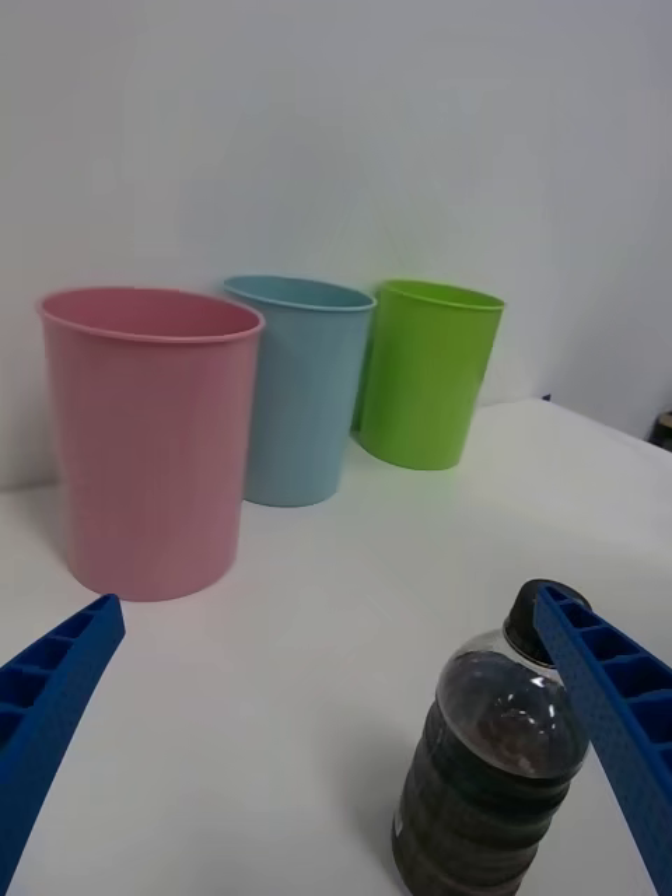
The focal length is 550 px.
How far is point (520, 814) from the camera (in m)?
0.234
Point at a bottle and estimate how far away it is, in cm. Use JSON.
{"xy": [497, 745], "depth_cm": 22.5}
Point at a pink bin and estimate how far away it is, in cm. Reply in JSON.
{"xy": [153, 417], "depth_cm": 37.9}
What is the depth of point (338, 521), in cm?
60.1
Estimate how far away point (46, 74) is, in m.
0.443
